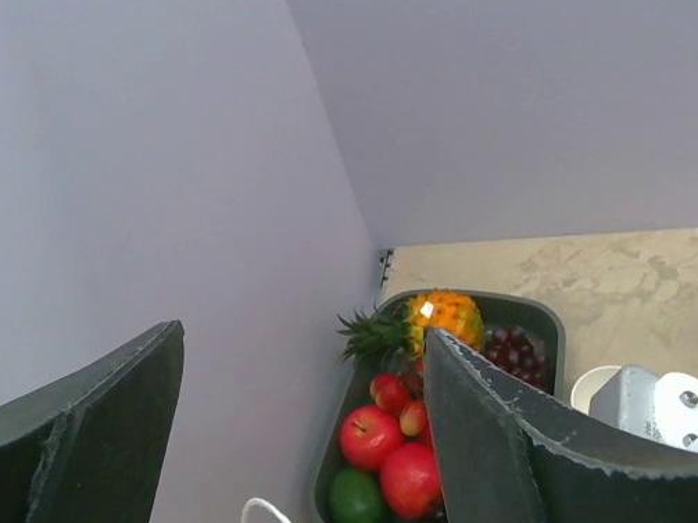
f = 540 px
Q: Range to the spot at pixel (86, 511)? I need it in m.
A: Around 0.085 m
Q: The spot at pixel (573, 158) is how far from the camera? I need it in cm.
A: Around 75.6 cm
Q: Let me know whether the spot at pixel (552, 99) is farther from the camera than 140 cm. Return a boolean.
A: False
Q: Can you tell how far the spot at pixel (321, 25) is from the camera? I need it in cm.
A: Around 68.8 cm
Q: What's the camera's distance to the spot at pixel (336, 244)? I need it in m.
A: Around 0.793 m
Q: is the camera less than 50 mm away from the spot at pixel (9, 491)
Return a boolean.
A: False
